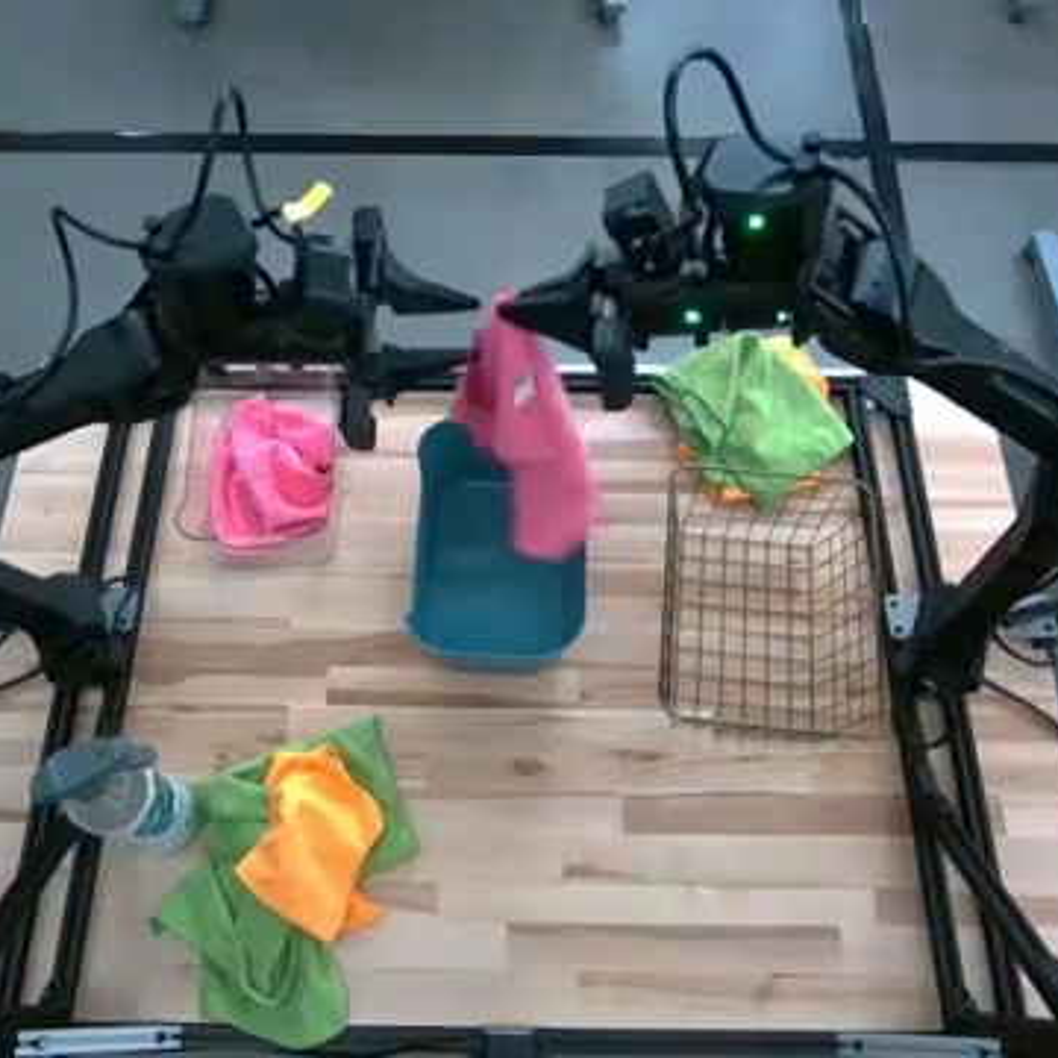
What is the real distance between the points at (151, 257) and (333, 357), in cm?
14.2
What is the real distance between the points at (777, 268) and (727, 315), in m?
0.050
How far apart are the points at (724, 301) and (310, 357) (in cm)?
29.8
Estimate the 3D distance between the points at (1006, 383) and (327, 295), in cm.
44.8
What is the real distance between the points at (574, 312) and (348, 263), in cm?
15.9
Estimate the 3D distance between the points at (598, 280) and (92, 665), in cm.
65.1
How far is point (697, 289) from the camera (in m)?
0.613
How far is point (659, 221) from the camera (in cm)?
57.6
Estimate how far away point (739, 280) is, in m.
0.609
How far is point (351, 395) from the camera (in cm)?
66.1
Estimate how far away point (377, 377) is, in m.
0.666
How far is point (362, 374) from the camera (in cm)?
67.5
